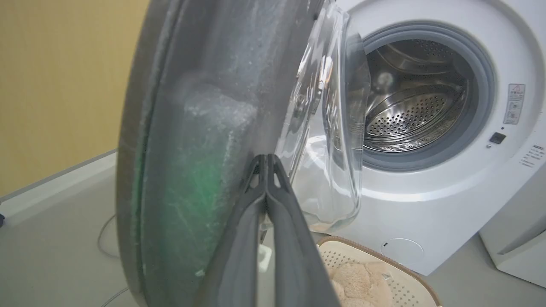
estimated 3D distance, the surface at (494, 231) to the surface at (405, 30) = 35.2 inches.
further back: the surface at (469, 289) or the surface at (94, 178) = The surface at (94, 178).
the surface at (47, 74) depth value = 21.2 inches.
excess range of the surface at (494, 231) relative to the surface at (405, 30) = 14.0 inches.
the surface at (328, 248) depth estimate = 21.1 inches.
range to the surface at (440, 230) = 20.9 inches.
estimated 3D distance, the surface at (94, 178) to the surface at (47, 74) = 15.3 inches.
